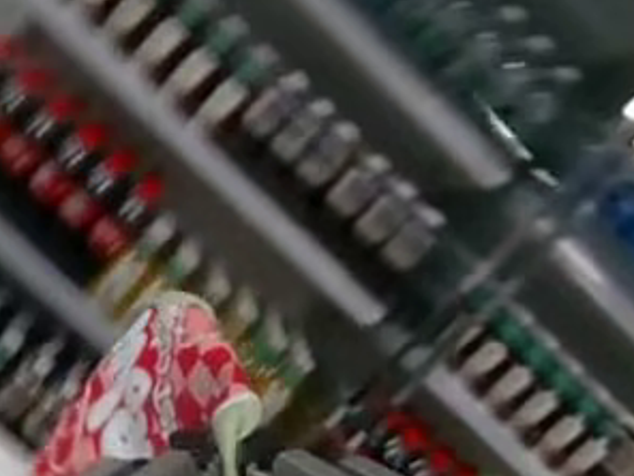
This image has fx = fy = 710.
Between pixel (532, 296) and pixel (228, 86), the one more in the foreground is pixel (228, 86).
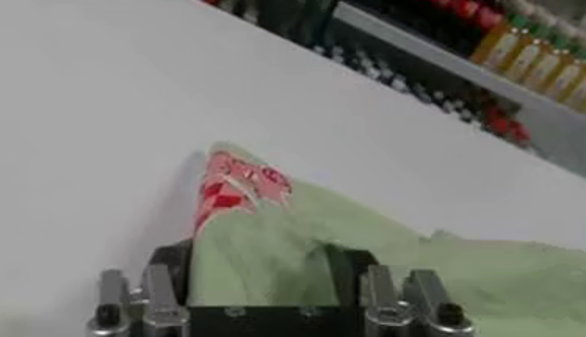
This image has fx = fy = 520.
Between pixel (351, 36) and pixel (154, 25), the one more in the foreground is pixel (154, 25).
